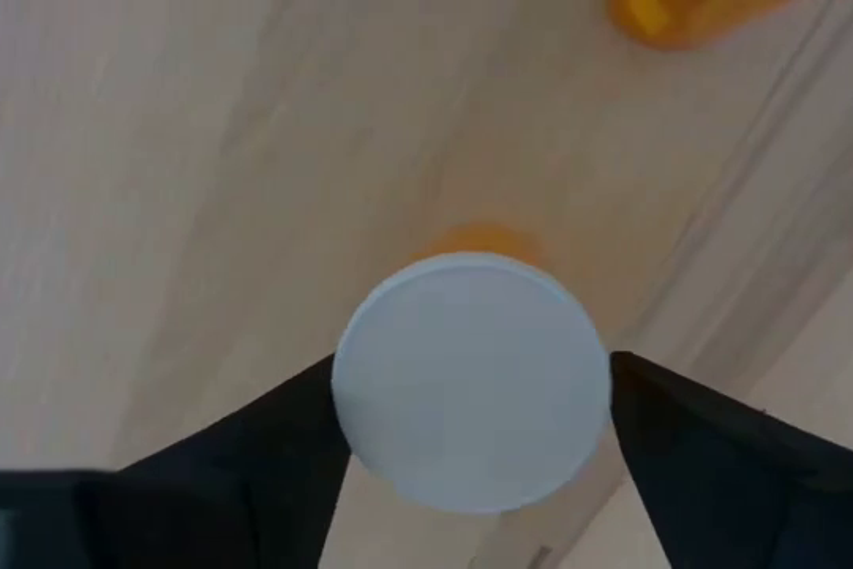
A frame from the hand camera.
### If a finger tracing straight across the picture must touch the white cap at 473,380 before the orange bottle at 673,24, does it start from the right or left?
left

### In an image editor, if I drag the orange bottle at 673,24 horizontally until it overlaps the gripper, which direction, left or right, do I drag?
left

